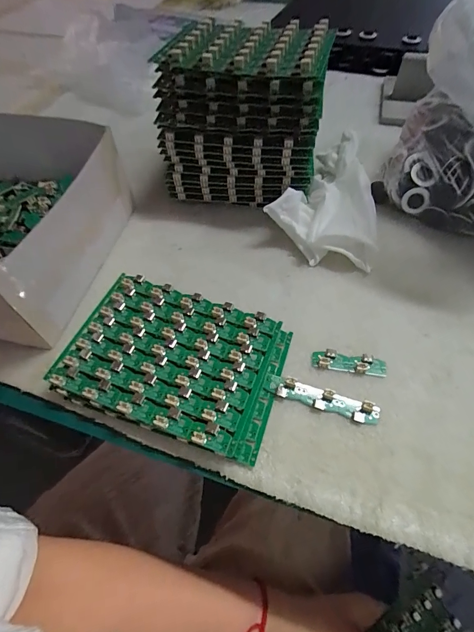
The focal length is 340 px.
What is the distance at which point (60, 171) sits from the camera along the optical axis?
15.89 inches

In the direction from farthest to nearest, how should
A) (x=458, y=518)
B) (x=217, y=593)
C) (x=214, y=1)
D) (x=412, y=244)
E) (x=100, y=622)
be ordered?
1. (x=214, y=1)
2. (x=412, y=244)
3. (x=217, y=593)
4. (x=100, y=622)
5. (x=458, y=518)

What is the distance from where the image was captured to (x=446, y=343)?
0.974 ft

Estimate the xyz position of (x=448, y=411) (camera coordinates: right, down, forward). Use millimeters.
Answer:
(162, 73, 265)

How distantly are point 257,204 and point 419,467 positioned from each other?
0.982 ft

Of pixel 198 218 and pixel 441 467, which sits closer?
pixel 441 467

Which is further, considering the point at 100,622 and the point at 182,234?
the point at 182,234

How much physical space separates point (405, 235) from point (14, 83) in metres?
0.72

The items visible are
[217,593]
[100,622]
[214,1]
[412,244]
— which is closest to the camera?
[100,622]

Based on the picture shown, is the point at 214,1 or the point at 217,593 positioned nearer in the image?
the point at 217,593

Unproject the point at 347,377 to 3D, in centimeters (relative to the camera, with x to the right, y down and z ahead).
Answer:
(9.0, 5.0, 28.2)

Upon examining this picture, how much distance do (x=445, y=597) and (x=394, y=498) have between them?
22.6 cm

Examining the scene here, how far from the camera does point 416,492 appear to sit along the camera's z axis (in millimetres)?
237

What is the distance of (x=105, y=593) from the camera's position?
29.0 centimetres

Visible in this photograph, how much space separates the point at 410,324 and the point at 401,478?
0.13m

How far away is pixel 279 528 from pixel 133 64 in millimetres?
658

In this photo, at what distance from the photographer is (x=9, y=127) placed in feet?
1.19

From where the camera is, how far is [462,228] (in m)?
0.36

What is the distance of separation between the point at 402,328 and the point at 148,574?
319 millimetres

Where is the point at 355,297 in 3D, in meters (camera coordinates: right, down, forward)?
(0.113, -0.017, 0.329)

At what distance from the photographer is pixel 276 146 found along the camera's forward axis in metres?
0.34

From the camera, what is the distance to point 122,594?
29.5 cm

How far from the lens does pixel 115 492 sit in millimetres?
458
